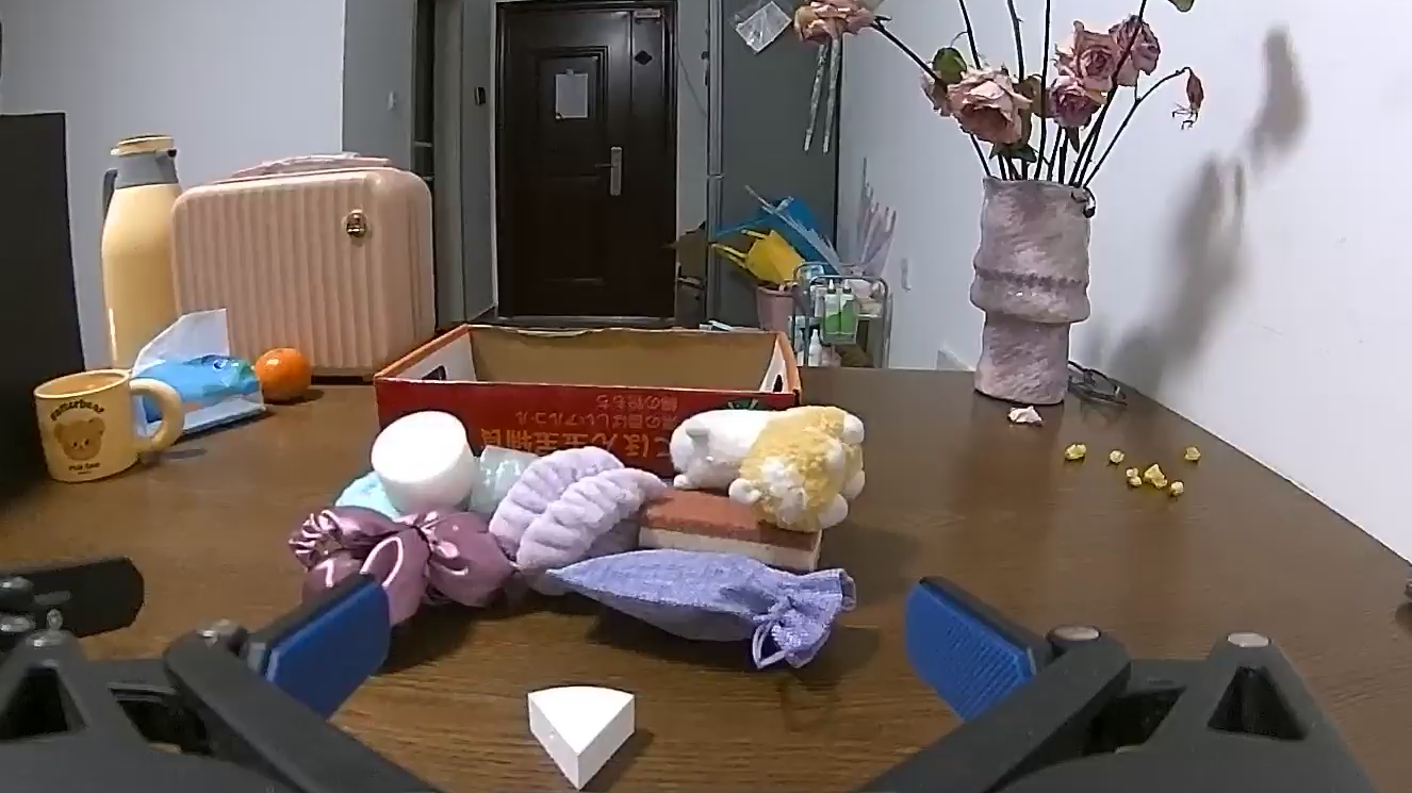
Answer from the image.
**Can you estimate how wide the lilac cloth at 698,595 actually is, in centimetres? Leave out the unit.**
4.3

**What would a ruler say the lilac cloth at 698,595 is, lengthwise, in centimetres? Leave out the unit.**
13.2

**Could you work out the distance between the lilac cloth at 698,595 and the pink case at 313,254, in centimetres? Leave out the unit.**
65.0

